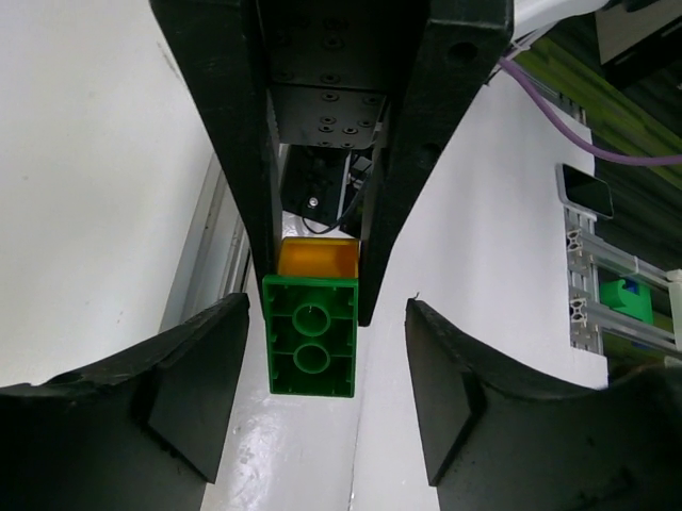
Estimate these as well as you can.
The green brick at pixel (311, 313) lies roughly 5 mm from the fingertips.
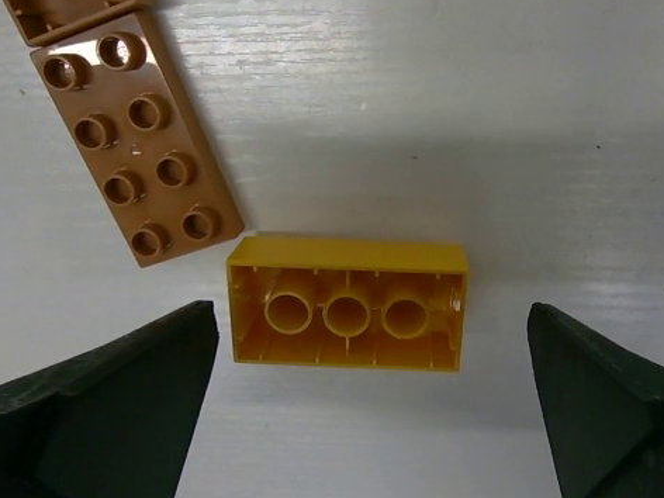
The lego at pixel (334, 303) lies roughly 12 mm from the fingertips.
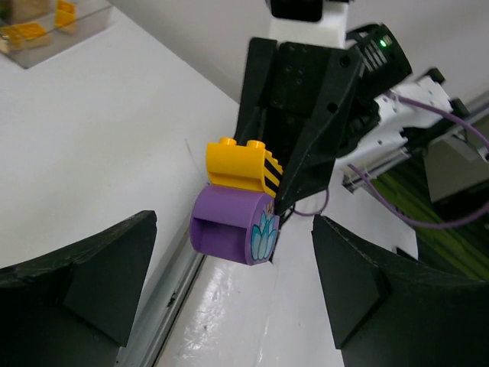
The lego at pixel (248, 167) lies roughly 27 mm from the fingertips.
